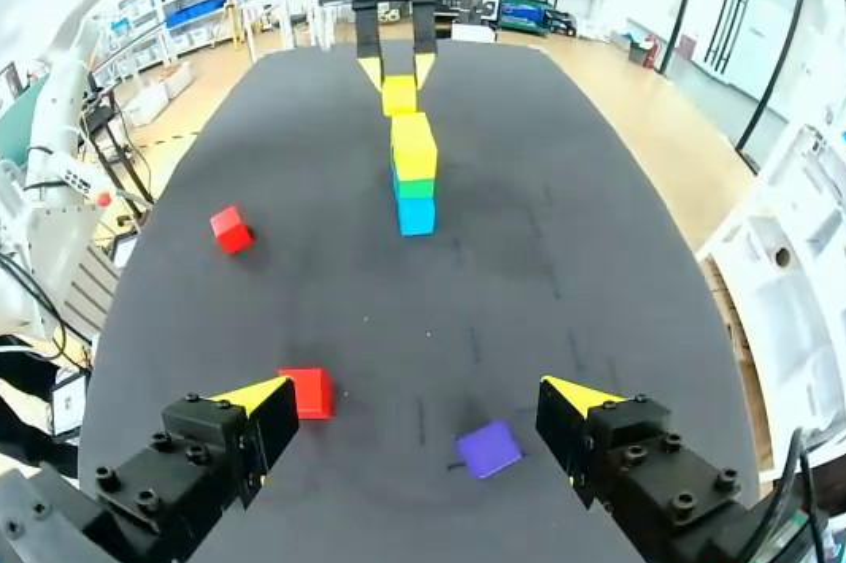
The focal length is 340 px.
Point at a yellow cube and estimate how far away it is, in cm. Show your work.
Location: (413, 148)
Opposite edges: (392, 147), (435, 147)
Size in the image = 435 − 392 = 43 px
Physical size ≈ 3.3 cm
Distance from the camera = focal length × physical size / size in the image = 340 × 3.3 / 43 = 26.1 cm
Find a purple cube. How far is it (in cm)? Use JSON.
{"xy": [491, 449], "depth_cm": 18.0}
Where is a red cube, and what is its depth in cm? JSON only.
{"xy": [234, 235], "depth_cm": 27.8}
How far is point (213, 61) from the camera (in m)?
2.631
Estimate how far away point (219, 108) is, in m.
0.467
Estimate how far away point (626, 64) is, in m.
2.980
